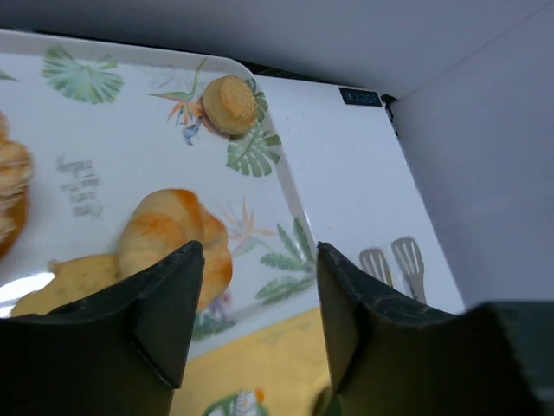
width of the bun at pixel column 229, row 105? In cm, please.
About 6.3 centimeters
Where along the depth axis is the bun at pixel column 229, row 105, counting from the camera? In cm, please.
About 37.1 centimeters
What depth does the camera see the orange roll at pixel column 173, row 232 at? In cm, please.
About 27.1 centimeters
